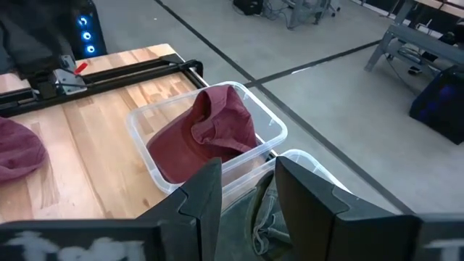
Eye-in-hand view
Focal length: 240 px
what's the side-to-side gap from the fingers to the hat at pixel (210, 133)

Left: 49 millimeters.

How far does the hand have to reach forward to get level with the hat at pixel (210, 133)?

300 millimeters.

